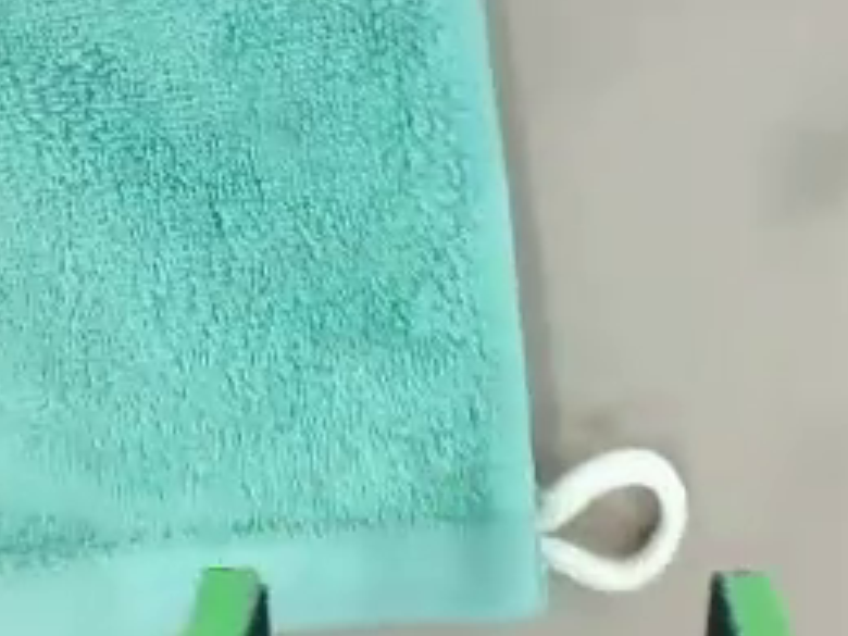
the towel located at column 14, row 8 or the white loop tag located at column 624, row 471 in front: the towel
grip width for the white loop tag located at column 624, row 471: 2.8 cm
